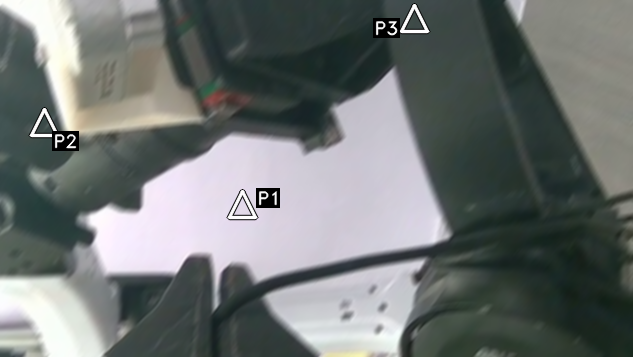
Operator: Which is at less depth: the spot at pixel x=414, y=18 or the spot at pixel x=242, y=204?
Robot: The spot at pixel x=414, y=18 is nearer the lens.
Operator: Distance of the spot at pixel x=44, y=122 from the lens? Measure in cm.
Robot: 23.6 centimetres.
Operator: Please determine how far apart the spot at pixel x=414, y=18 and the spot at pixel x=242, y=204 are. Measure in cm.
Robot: About 64.6 centimetres.
